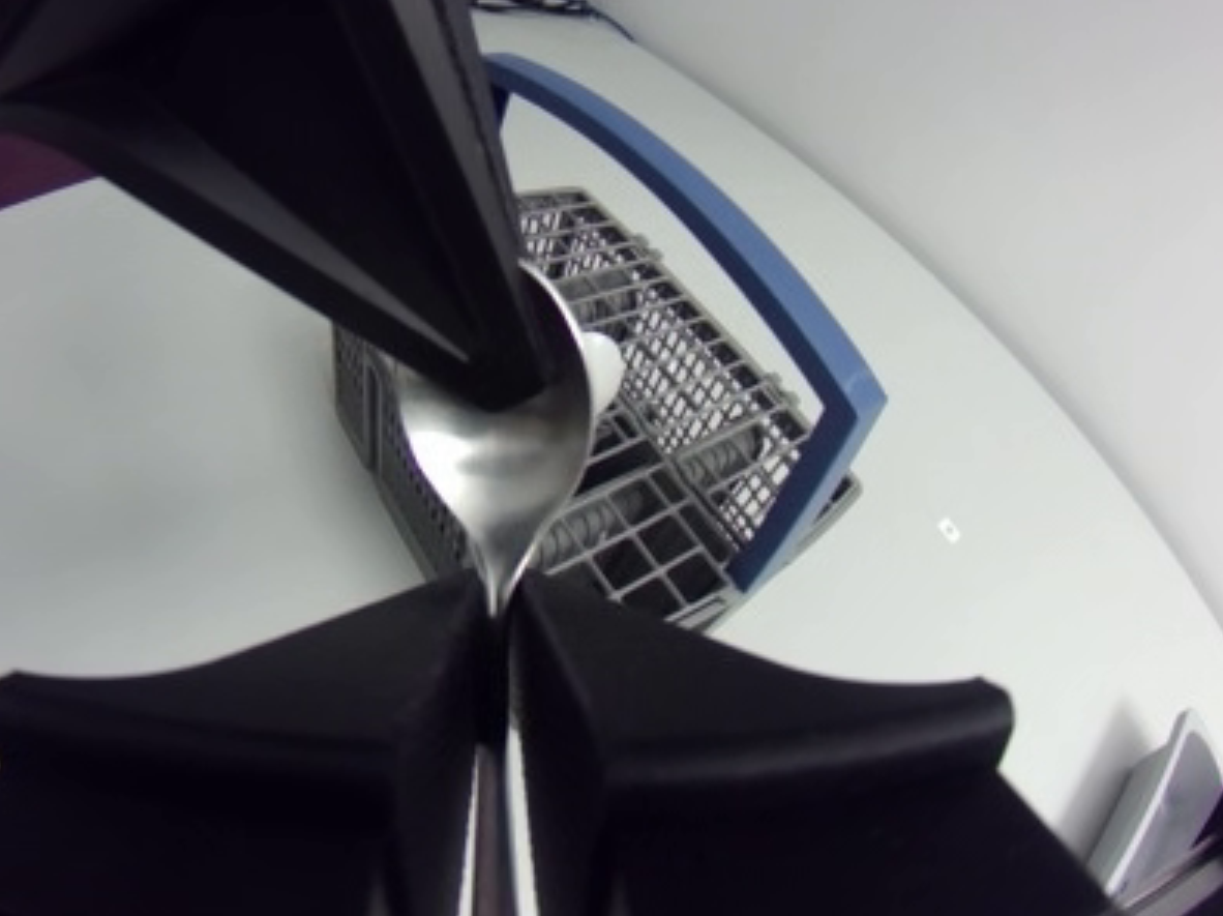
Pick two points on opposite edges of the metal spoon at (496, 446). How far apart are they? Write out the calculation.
True size ≈ 2.5 cm
Opposite edges: (429, 480), (590, 401)
Size in pixels = √((590 - 429)² + (480 - 401)²) = 179 px
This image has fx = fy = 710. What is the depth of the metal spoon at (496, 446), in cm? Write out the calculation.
Distance from the camera = focal length × true size / size in pixels = 710 × 2.5 / 179 = 9.9 cm
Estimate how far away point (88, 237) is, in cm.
46.1
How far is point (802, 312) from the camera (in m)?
0.180
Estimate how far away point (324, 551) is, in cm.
34.2
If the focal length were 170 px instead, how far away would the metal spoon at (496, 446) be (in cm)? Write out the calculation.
Distance from the camera = focal length × true size / size in pixels = 170 × 2.5 / 179 = 2.4 cm
